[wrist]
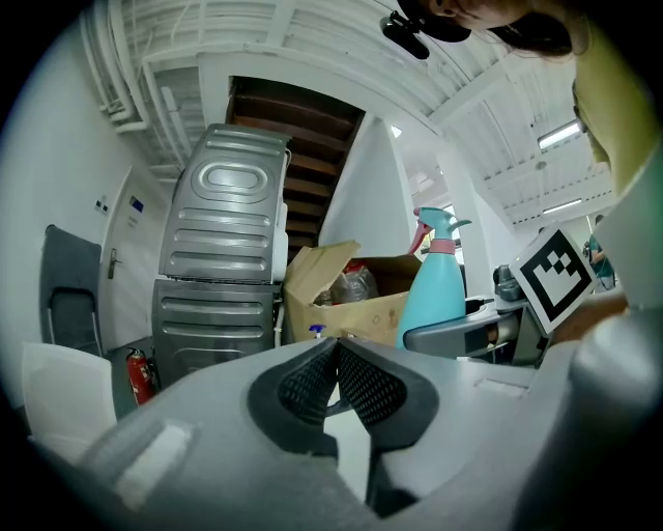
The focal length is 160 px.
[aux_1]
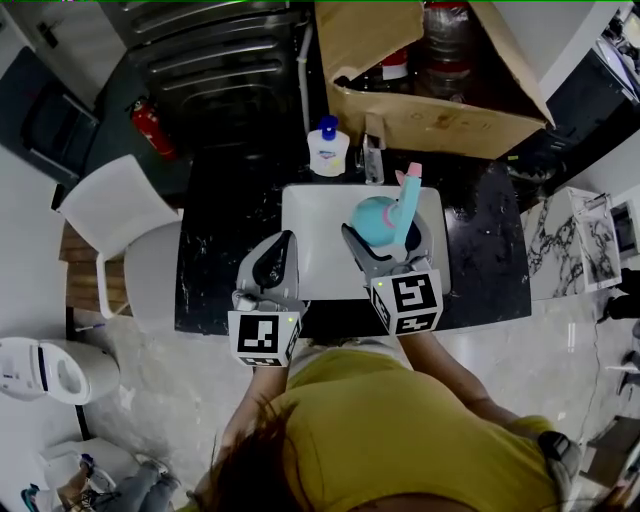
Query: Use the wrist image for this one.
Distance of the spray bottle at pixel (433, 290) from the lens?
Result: about 14.5 centimeters
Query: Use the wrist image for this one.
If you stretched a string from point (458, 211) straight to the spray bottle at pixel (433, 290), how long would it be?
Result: about 171.5 centimeters
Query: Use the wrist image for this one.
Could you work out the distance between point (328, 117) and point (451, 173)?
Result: about 137.5 centimeters
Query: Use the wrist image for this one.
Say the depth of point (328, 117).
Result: about 113.5 centimeters
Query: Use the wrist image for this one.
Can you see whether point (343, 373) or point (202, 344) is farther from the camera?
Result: point (202, 344)
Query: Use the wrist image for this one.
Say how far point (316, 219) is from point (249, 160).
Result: about 141.3 centimeters
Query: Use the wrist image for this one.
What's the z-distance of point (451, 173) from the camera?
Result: about 131.8 centimeters
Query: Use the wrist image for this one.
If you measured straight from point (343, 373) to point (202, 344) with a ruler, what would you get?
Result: about 64.9 centimeters
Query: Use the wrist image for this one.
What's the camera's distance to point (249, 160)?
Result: about 61.5 centimeters
